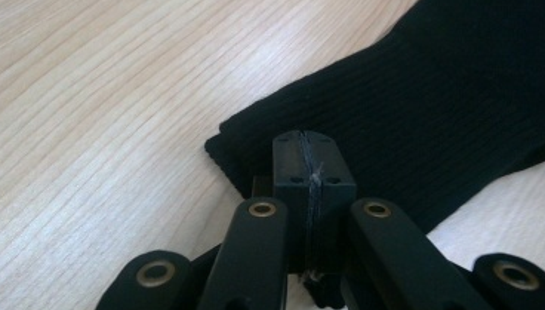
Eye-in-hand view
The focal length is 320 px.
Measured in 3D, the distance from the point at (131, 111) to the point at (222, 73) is 43mm.
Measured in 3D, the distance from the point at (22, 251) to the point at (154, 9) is 118mm.
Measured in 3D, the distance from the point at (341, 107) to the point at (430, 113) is 35mm.
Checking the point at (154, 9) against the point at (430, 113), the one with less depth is the point at (430, 113).
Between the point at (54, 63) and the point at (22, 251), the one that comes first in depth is the point at (22, 251).
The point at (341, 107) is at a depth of 124mm.
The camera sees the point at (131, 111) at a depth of 135mm.
